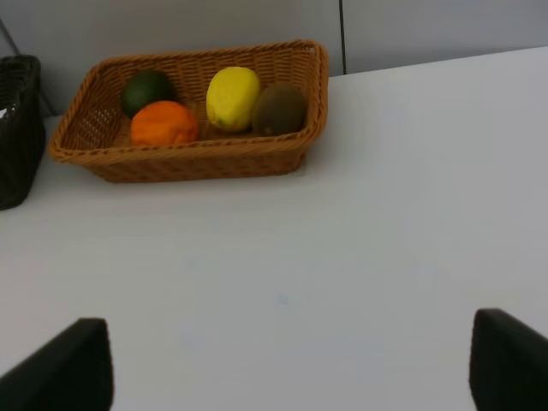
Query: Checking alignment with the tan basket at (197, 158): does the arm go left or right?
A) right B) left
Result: B
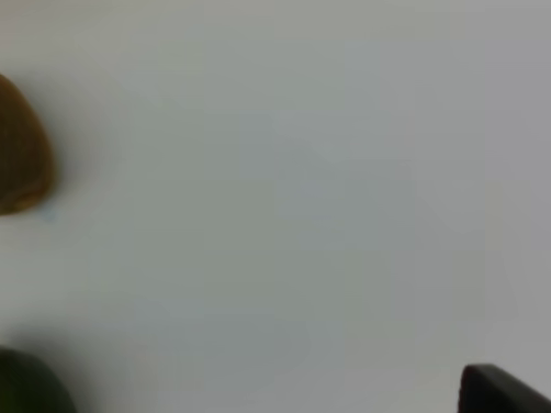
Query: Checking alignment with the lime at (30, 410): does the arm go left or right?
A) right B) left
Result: B
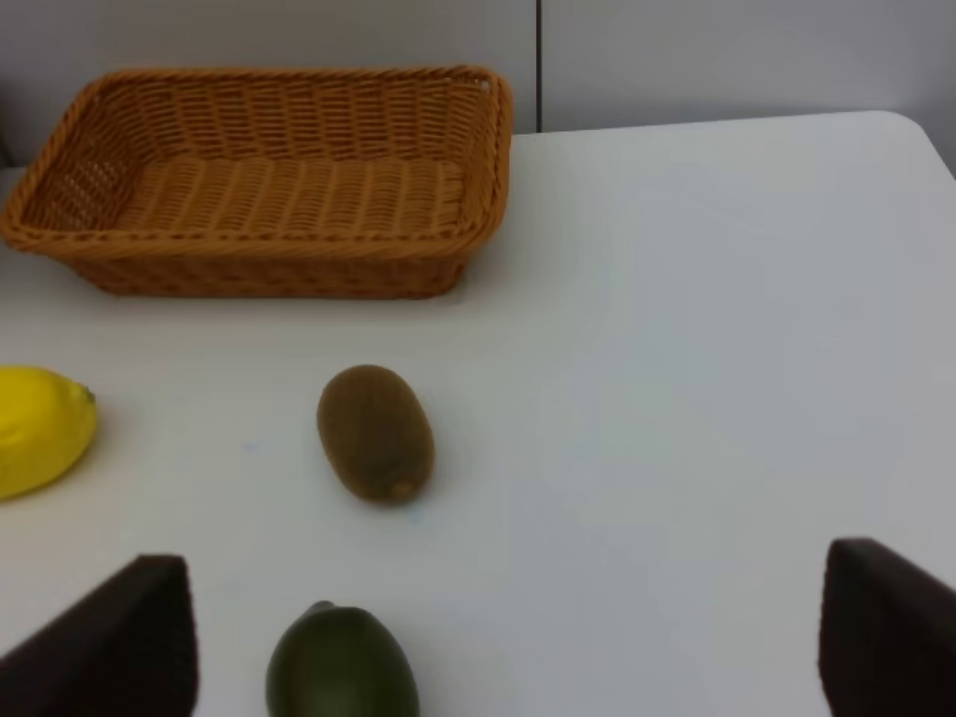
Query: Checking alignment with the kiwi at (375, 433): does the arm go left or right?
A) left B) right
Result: A
